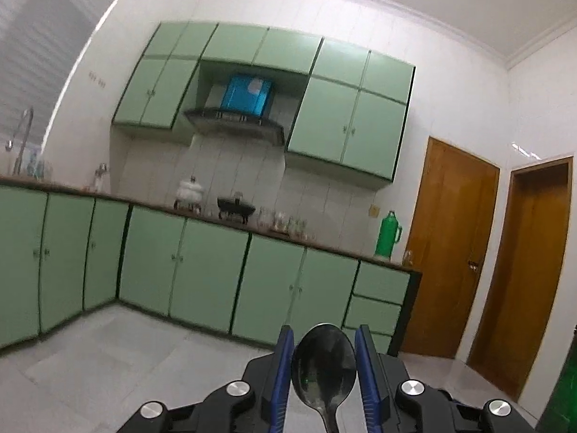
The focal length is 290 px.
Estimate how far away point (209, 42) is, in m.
1.756
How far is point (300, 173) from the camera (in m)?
2.375
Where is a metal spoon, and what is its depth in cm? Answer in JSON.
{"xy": [322, 358], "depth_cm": 11.7}
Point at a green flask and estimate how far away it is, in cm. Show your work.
Location: (391, 232)
Endpoints: (384, 258), (394, 214)
Apparent size = sqrt((394 - 384)^2 + (258 - 214)^2) = 45 px
True size: about 31.7 cm
Distance from the camera = focal length * true size / apparent size = 290 * 31.7 / 45 = 204.3 cm
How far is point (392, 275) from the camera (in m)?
1.945
